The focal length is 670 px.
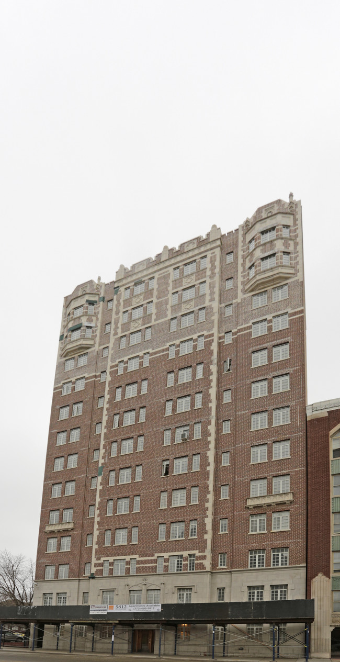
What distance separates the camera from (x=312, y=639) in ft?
180

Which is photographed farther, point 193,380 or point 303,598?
point 193,380

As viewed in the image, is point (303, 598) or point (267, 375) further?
point (267, 375)

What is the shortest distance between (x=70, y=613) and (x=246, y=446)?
2493cm

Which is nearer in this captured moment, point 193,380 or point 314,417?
point 314,417

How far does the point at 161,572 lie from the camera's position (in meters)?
67.8

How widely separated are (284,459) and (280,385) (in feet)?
24.8

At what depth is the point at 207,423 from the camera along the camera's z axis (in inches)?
2781

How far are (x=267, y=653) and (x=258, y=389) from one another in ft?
79.9

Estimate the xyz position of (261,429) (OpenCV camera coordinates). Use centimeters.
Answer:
(901, 976, 6638)

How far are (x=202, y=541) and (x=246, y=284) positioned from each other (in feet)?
91.1

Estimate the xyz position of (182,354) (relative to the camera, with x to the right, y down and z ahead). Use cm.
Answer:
(141, 264, 7706)

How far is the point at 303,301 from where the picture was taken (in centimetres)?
6938

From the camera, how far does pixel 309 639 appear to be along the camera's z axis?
54.7m

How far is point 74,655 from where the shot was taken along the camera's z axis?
63.5m

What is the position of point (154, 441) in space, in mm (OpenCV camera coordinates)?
(-1779, 12304, 74938)

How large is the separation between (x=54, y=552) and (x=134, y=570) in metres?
14.1

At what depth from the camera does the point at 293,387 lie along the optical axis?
216 ft

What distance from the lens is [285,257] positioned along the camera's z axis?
72188mm

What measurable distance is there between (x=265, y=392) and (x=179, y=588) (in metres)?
21.0

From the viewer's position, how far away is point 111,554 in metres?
73.1
